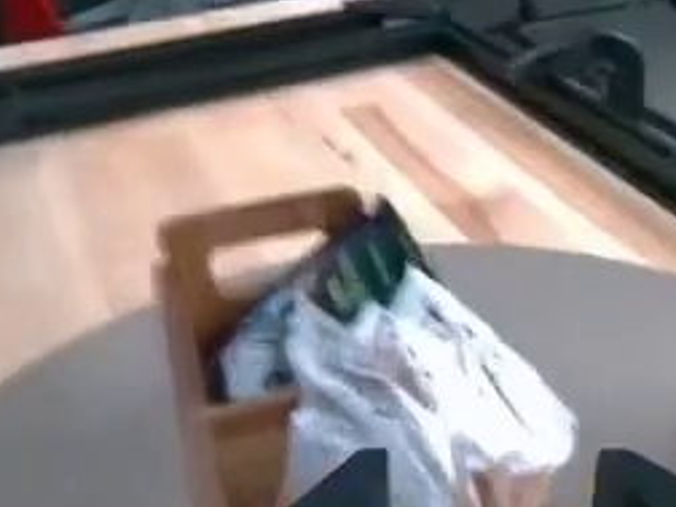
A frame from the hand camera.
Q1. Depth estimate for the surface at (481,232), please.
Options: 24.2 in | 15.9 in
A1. 15.9 in

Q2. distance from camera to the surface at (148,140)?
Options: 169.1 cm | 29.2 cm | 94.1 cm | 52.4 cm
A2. 52.4 cm

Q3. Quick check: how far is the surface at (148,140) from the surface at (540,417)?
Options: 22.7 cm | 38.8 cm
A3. 38.8 cm

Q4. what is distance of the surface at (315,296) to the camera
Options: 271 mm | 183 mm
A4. 271 mm

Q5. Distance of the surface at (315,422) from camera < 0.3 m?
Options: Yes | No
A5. Yes

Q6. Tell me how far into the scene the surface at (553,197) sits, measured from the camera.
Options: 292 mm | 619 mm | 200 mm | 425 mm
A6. 425 mm

